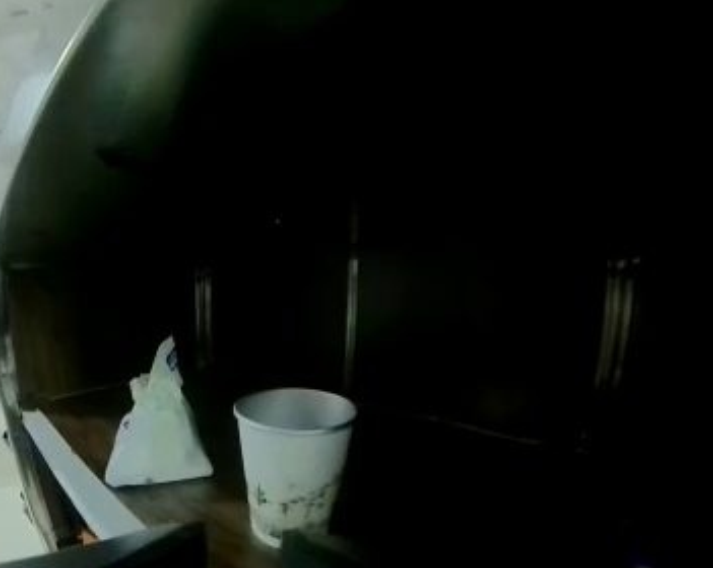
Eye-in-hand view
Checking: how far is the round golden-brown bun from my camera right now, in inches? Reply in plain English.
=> I can't tell, because I don't see any round golden-brown bun.
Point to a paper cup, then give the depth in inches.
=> (295,465), 5.1in
